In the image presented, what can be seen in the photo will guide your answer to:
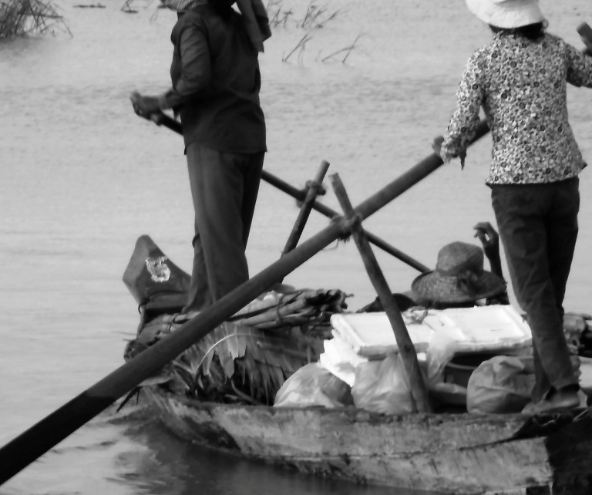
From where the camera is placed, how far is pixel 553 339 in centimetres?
1052

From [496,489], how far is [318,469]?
1.00 meters

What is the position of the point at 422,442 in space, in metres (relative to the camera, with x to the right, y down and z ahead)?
(0.41, 0.63, 11.15)

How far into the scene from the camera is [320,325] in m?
13.2

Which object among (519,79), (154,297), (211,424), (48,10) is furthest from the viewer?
(48,10)

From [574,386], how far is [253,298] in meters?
1.38

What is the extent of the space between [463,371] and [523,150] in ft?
5.37

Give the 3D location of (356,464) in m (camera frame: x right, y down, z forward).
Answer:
(0.21, 0.74, 11.65)

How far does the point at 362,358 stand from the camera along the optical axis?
11886 millimetres

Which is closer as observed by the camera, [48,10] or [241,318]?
[241,318]

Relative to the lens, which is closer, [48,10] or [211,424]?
[211,424]

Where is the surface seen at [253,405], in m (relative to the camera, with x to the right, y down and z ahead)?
(-0.15, 0.56, 12.20)

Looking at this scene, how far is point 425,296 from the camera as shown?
12.9 metres

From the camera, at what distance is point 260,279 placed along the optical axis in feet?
37.3

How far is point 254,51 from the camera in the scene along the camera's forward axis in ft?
43.0

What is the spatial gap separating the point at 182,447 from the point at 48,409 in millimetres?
1074

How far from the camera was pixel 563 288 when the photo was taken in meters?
10.6

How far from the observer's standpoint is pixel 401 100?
30.6 m

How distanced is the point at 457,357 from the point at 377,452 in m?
0.56

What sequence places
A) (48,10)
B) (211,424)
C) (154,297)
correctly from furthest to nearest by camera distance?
1. (48,10)
2. (154,297)
3. (211,424)

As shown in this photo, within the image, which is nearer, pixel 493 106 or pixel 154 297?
pixel 493 106

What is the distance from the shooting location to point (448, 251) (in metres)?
13.2

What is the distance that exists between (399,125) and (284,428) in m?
16.6
